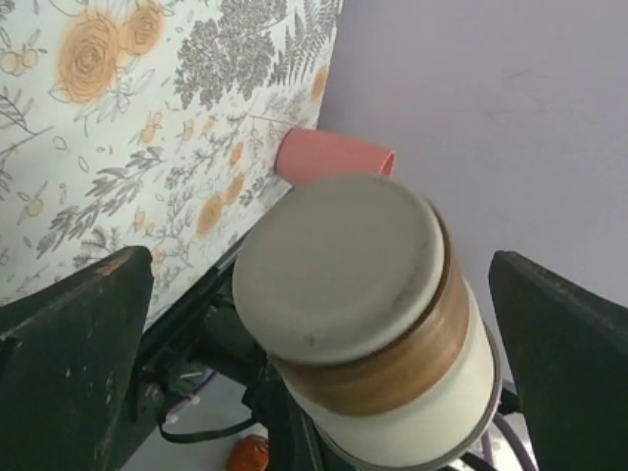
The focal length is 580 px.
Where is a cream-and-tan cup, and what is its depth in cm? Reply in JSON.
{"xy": [357, 301], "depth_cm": 15.5}
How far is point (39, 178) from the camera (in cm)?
27.9
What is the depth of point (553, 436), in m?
0.109
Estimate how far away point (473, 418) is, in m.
0.197
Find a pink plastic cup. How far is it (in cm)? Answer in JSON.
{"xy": [311, 156], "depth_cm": 57.2}
